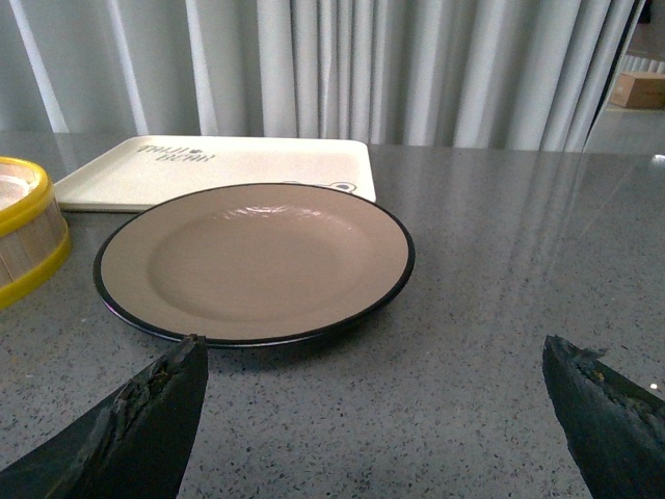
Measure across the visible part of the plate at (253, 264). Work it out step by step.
Physical size ≈ 21.4 cm
Edges: (93, 272), (414, 257)
Size in pixels = √((414 - 93)² + (272 - 257)²) = 321 px
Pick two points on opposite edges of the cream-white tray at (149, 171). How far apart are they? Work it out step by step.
Physical size ≈ 40.3 cm
Edges: (66, 177), (369, 164)
Size in pixels = √((369 - 66)² + (177 - 164)²) = 303 px
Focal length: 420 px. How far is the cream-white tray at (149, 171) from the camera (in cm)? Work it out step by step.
Depth = focal length × physical size / size in pixels = 420 × 40.3 / 303 = 55.9 cm
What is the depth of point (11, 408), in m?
0.235
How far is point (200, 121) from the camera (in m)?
0.722
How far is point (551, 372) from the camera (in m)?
0.097
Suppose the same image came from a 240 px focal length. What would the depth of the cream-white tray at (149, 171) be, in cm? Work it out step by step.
Depth = focal length × physical size / size in pixels = 240 × 40.3 / 303 = 31.9 cm
